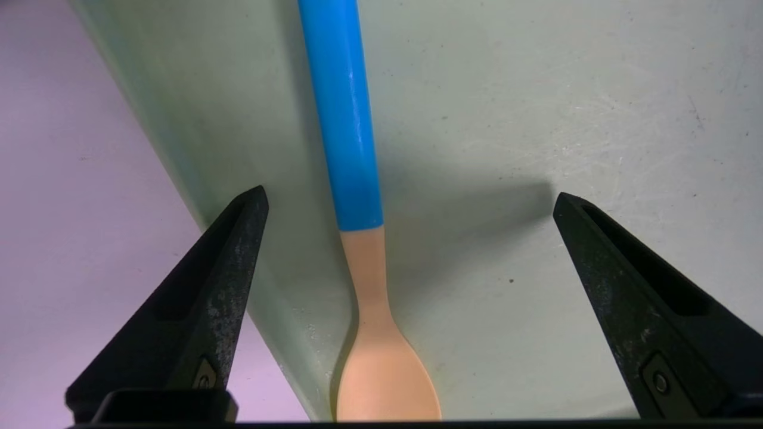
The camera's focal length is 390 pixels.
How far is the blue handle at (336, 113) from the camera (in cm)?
10.7
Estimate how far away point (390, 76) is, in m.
0.11
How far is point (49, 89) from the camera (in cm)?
11.4
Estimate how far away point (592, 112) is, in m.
0.12
